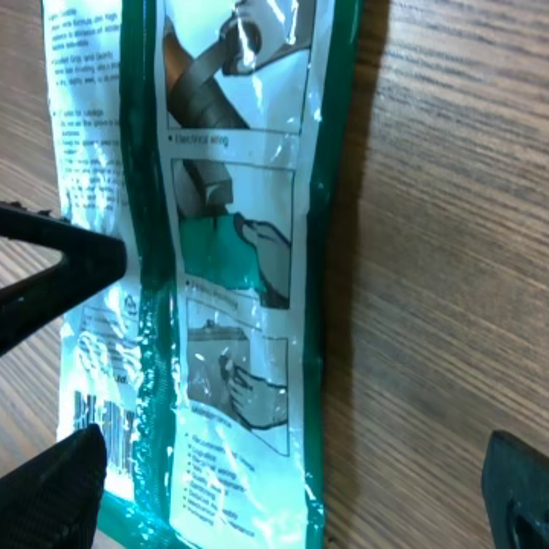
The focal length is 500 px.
State the lateral offset of the barcode with respect to the gripper tips. (in centimetres) Answer: Left 7.6 cm
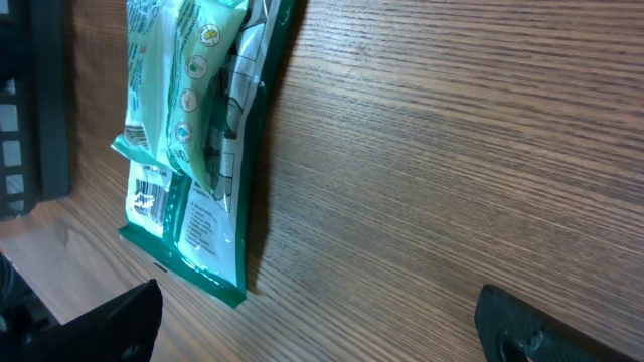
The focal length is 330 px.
State the lateral offset of the green packet at (186,221) with respect to the gripper tips. (in centimetres) Answer: Left 10.1 cm
